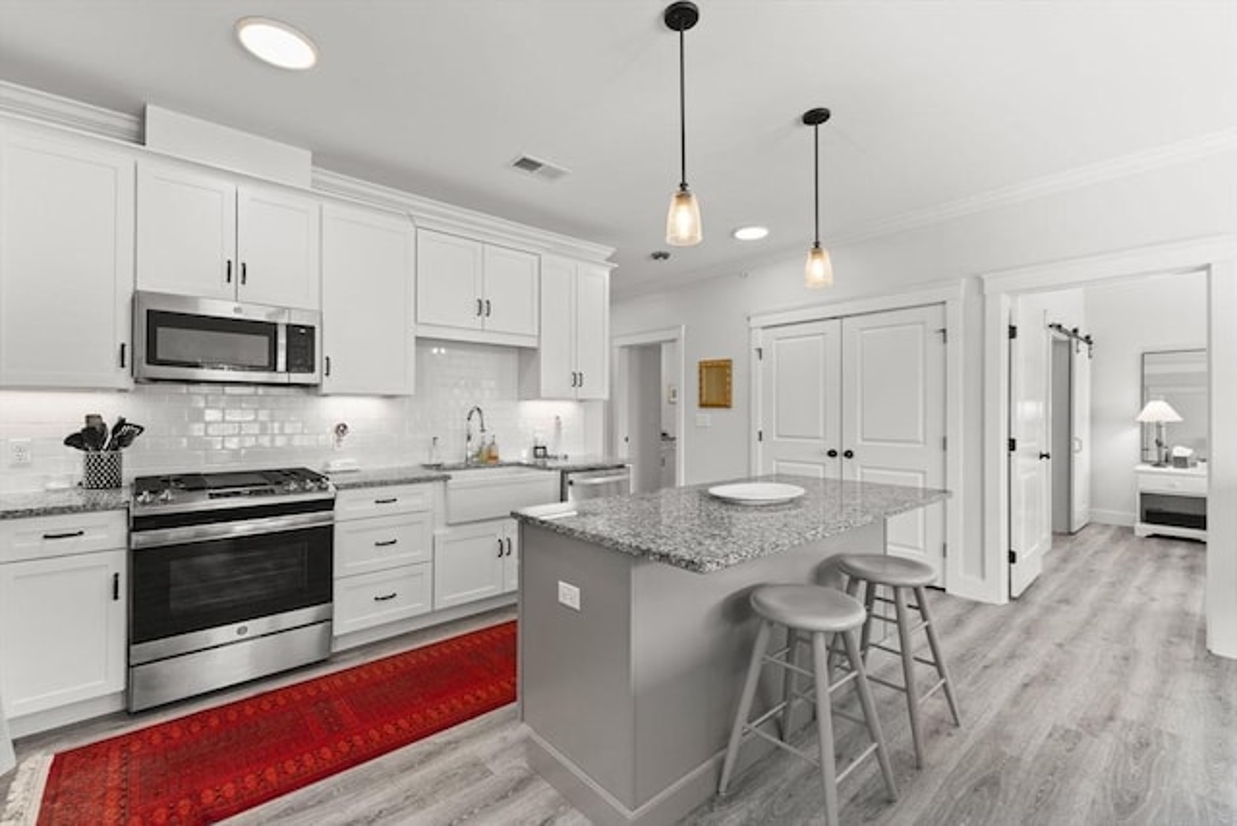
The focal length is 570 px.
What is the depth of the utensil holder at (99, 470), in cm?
266.2
